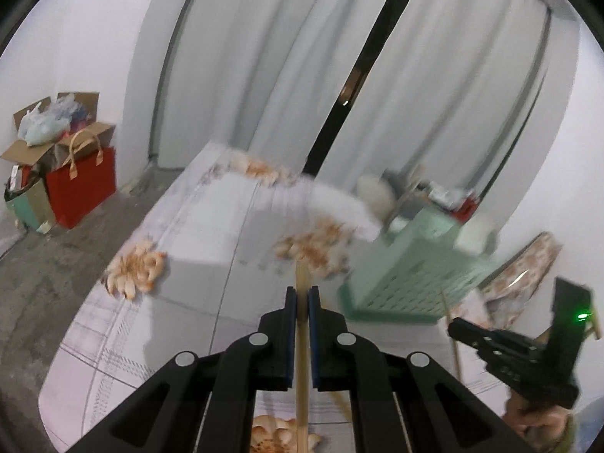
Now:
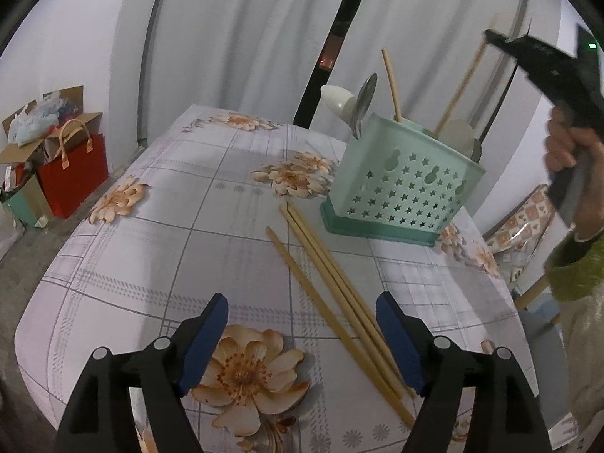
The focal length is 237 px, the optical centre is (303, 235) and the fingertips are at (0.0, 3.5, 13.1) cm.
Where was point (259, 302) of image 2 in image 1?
[284, 394]
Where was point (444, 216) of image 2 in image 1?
[452, 301]
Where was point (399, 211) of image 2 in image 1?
[413, 302]
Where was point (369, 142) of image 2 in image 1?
[400, 253]
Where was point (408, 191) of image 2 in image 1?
[424, 288]
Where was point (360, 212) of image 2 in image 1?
[378, 305]
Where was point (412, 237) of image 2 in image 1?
[418, 320]
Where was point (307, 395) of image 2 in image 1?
out of view
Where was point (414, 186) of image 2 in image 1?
[431, 284]
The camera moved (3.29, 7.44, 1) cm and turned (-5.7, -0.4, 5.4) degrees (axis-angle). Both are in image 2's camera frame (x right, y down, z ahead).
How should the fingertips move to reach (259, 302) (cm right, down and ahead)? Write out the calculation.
Match in image 1: (284, 394)
Lens distortion: too large to triangulate
Depth by eye ≈ 18.5 cm
Right of the camera ≈ -3.5 cm
Down from the camera ≈ 5.4 cm
From the fingertips = (right, down, depth) - fingertips = (-3.5, 5.4, 18.5) - (0.0, 3.5, 13.1) = (-3.5, 1.9, 5.4) cm
Between the fingers? no
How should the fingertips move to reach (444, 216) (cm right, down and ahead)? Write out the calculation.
Match in image 1: (452, 301)
Lens distortion: too large to triangulate
Depth by eye ≈ 28.7 cm
Right of the camera ≈ 19.8 cm
Down from the camera ≈ -2.8 cm
From the fingertips = (right, down, depth) - fingertips = (19.8, -2.8, 28.7) - (0.0, 3.5, 13.1) = (19.8, -6.3, 15.6) cm
Between the fingers? no
